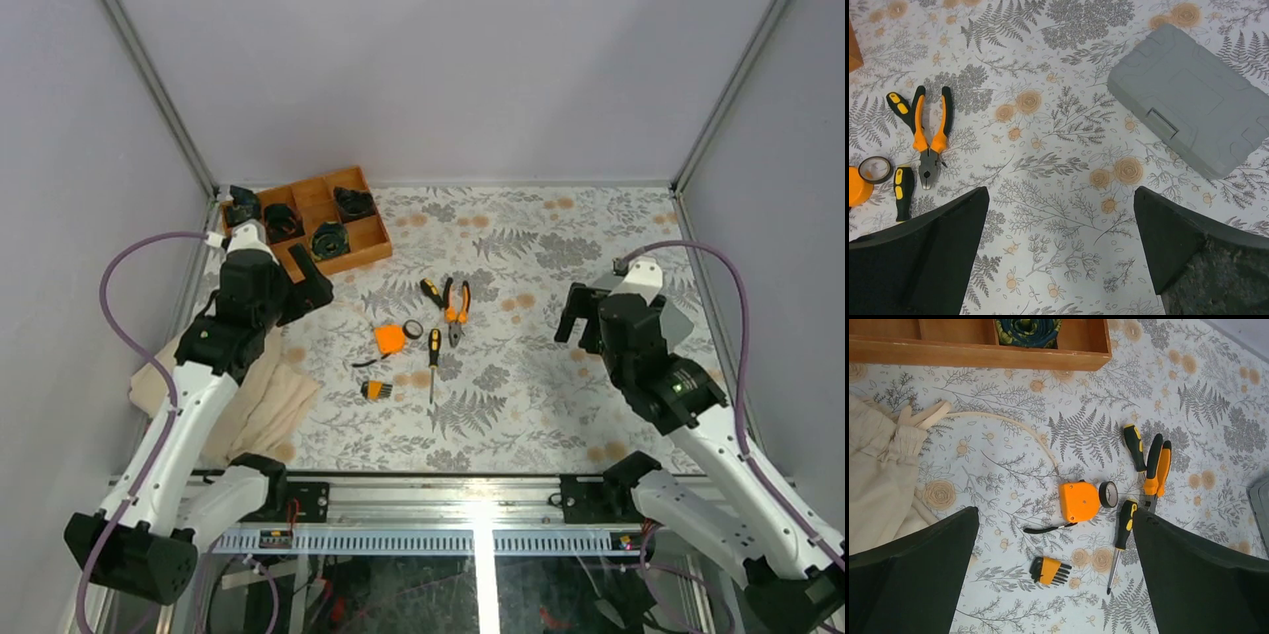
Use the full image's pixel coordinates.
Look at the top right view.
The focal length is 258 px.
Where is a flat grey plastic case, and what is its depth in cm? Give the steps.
Pixel: (1190, 97)
Edge pixels: (1136, 46), (1252, 151)
Span in pixels = √((1252 − 1136)² + (151 − 46)²) = 156 px
True span ≈ 19.3 cm
Distance from the camera = focal length × true span / span in pixels = 258 × 19.3 / 156 = 31.9 cm
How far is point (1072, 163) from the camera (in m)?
0.368
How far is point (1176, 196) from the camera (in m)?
0.341
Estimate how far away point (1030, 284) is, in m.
0.339
